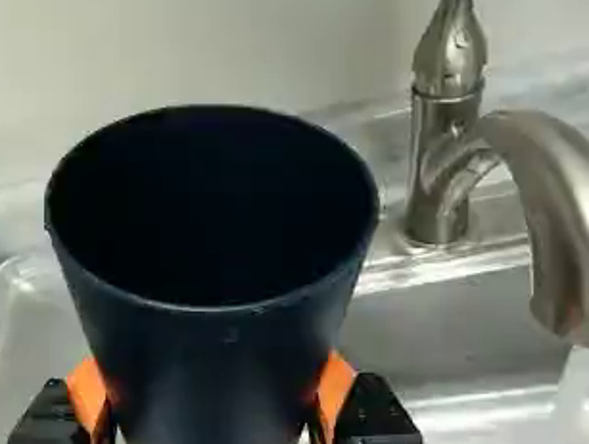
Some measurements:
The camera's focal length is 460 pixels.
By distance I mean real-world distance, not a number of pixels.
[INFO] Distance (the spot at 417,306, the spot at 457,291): 0.038 m
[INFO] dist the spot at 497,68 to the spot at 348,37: 0.153 m
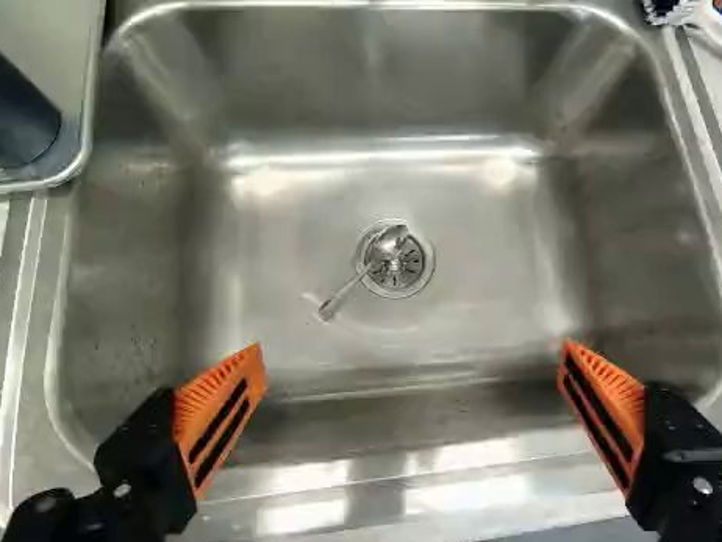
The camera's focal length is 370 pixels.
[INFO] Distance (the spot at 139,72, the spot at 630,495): 0.492 m
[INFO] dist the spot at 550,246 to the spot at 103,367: 0.527 m
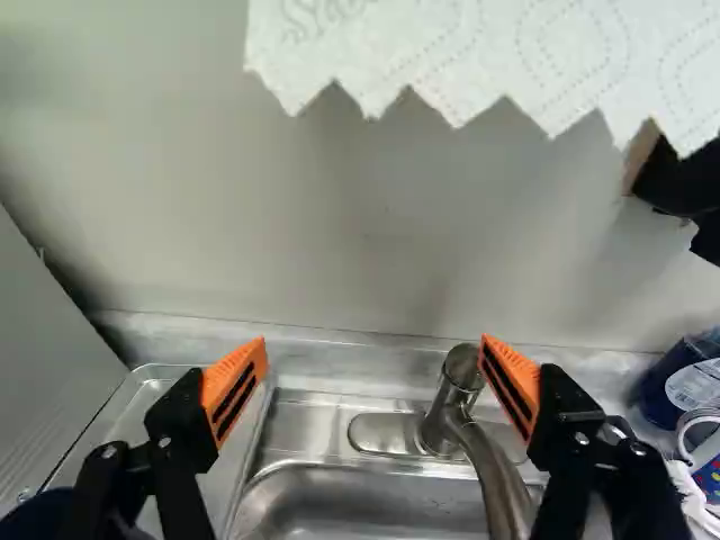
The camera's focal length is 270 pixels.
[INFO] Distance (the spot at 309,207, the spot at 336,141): 0.078 m
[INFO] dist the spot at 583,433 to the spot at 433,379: 0.353 m
